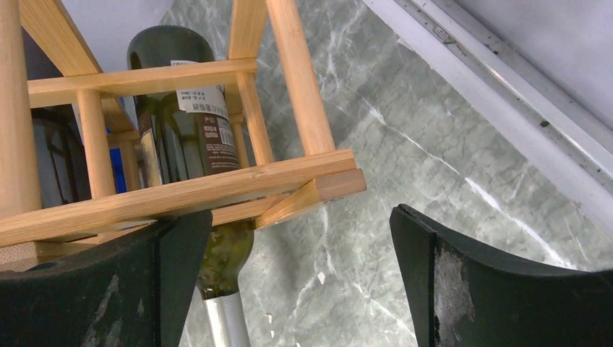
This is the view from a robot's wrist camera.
[request] the camera and the spot at (438, 91) less than 33 cm apart?
[reply] yes
[request] How far back from the lens is the spot at (500, 187)? In cm, please.
[reply] 23.0 cm
[request] Find the depth of the spot at (575, 99). In cm, please.
[reply] 22.0 cm
[request] Determine whether the spot at (434, 309) is positioned at a distance of less than 4.6 cm from the camera.
[reply] no
[request] Which of the spot at (222, 195) and the spot at (550, 50) is at the greater distance from the camera?
[reply] the spot at (550, 50)
